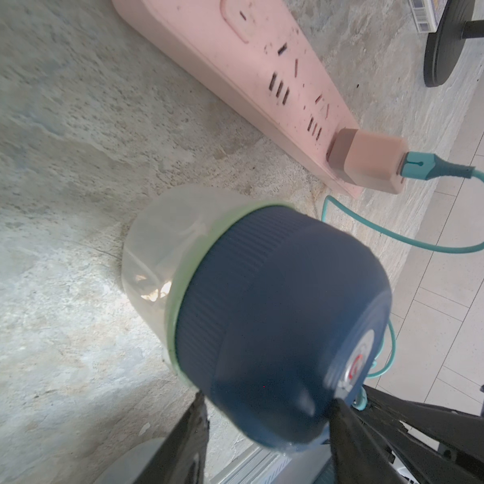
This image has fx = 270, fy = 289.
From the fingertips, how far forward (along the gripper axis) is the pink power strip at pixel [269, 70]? Close to 0.090 metres.
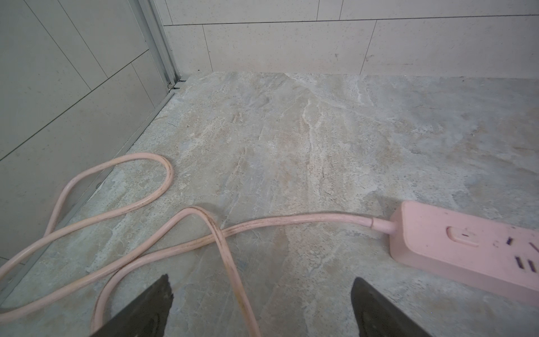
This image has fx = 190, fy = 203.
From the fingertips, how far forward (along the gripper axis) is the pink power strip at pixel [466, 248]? Close to 0.037 metres.
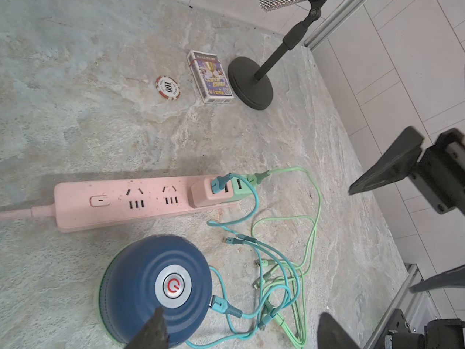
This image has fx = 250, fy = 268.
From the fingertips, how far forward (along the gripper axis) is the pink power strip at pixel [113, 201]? Close to 0.163 metres.
